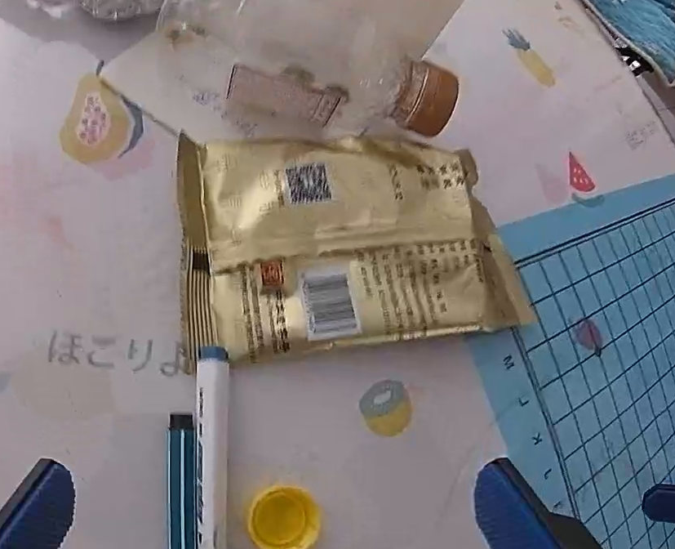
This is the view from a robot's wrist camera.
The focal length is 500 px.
<question>Please estimate how far the blue grid mat at x=649, y=380 lies from the gold snack wrapper at x=339, y=249.</question>
<answer>about 9.6 inches</answer>
<question>In the actual world, the brown cap at x=429, y=99 is how far from the yellow bottle cap at x=286, y=519?</question>
<answer>about 8.1 inches</answer>
<question>Depth order question: does the blue grid mat at x=649, y=380 come after the gold snack wrapper at x=339, y=249 going away from the camera? Write 1 for yes and 0 for no.</question>
<answer>1</answer>
<question>Which of the brown cap at x=429, y=99 and the yellow bottle cap at x=286, y=519 is the camera farther from?</question>
<answer>the brown cap</answer>
<question>Check which of point x=418, y=37 and point x=15, y=439 is farther from the camera.</question>
<answer>point x=418, y=37</answer>
<question>From the camera, how far is point x=593, y=393?</question>
<answer>about 10.7 inches</answer>
